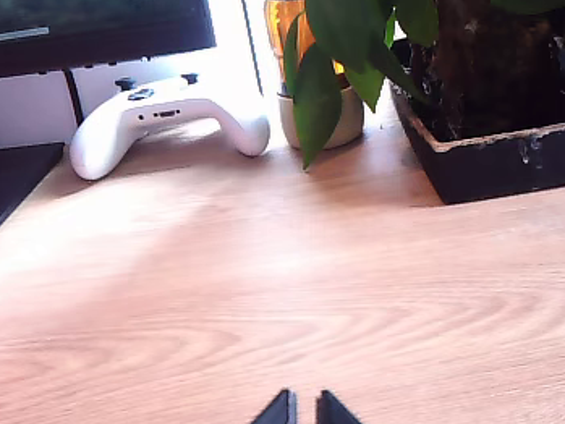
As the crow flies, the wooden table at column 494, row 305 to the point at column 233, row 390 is 0.132 m.
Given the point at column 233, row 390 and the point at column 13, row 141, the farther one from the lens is the point at column 13, row 141.
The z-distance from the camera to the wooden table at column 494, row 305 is 0.353 m.
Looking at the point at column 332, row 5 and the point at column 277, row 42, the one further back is the point at column 277, row 42.
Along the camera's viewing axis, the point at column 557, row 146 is 0.424 m out.
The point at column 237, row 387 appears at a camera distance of 0.335 m.
